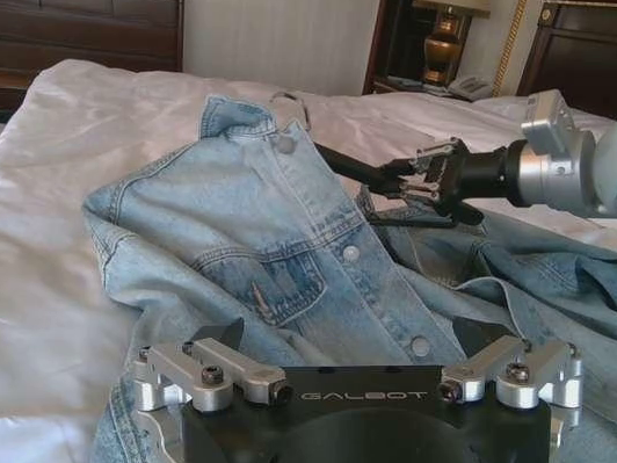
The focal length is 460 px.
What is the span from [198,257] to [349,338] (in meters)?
0.16

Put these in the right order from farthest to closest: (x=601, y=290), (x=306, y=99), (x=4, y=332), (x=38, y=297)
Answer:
1. (x=306, y=99)
2. (x=601, y=290)
3. (x=38, y=297)
4. (x=4, y=332)

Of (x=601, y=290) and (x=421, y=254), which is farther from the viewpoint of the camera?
(x=421, y=254)

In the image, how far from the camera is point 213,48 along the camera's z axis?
3417 millimetres

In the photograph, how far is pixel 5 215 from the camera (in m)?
0.53

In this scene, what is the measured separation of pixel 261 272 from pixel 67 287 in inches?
7.22

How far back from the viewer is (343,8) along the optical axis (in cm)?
360.6

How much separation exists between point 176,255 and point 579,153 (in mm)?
371

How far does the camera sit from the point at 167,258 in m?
0.38

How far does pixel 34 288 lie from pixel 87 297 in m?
0.04

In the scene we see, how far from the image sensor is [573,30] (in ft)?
6.64

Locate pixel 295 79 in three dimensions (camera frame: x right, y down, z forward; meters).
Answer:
(-0.109, -1.253, 3.743)

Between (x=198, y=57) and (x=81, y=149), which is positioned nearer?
(x=81, y=149)

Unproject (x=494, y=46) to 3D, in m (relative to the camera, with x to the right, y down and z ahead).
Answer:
(1.058, -1.050, 2.527)

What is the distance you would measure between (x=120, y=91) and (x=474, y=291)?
1062mm

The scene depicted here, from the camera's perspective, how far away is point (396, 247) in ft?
1.82

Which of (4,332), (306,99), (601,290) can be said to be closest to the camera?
(4,332)

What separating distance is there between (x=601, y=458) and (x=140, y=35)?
10.003 feet

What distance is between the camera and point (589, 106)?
1.98 meters

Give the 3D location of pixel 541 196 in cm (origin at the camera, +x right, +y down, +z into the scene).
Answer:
(22.2, -3.3, 42.6)

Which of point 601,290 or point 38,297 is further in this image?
point 601,290

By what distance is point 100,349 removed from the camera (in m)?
0.38

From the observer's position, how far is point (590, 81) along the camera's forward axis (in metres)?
1.97
